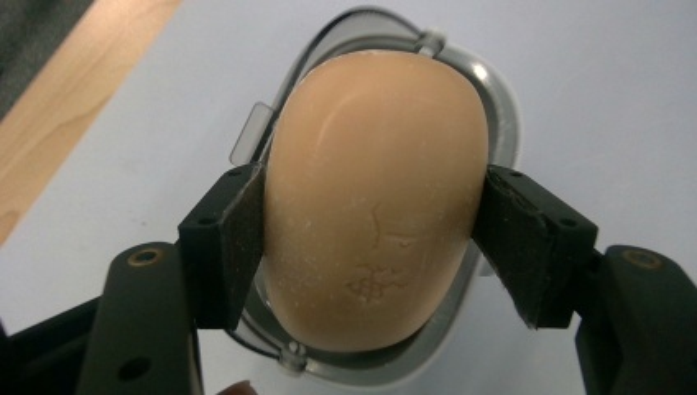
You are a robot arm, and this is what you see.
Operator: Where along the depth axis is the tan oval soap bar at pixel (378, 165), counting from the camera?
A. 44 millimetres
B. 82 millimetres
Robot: B.
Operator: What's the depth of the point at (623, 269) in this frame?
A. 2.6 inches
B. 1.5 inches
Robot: A.
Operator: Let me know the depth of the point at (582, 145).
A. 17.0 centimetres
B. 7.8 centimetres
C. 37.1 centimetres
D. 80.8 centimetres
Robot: A.
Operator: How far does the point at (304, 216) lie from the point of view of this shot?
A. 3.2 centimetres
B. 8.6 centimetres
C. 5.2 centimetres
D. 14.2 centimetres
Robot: B.
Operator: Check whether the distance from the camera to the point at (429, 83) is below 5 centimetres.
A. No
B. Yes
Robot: A.
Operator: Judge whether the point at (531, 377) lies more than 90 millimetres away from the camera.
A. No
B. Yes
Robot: B.
